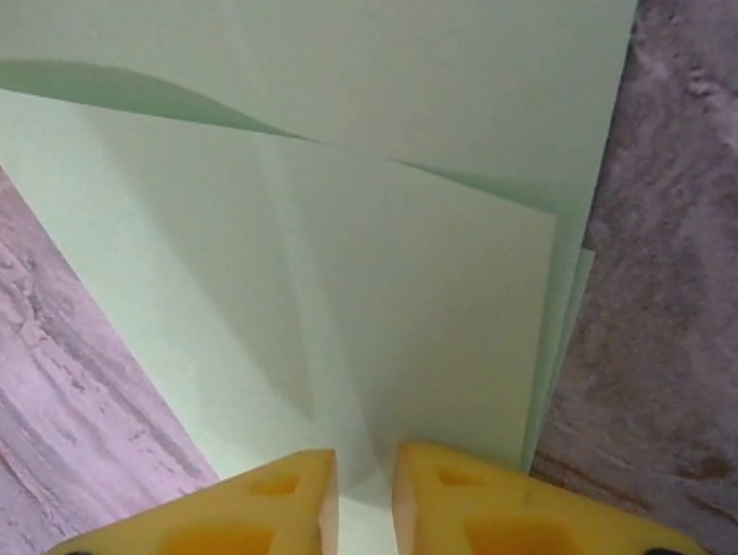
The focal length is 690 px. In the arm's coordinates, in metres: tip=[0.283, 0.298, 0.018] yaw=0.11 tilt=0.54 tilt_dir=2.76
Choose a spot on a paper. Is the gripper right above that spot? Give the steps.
Paper: at (313, 296)
Spot straight below the gripper: (377, 473)
Gap right in the picture ≈ -0.007 m
Gap up in the picture ≈ 0.025 m
Picture right, in the arm's axes = (cos(yaw), sin(yaw)) = (cos(0.11), sin(0.11)) = (0.994, 0.110)
Picture up, in the arm's axes = (-sin(yaw), cos(yaw)) = (-0.110, 0.994)
Move = gap right × picture right + gap up × picture up = -0.007 × (0.994, 0.110) + 0.025 × (-0.110, 0.994) = (-0.010, 0.024) m
Goal = tip + move = (0.283, 0.298) + (-0.010, 0.024) = (0.273, 0.322) m
Distance to move = √((-0.010)² + 0.024²) = 0.026 m
Lined up (within 0.02 m)? 0.026 ≥ 0.02, so no
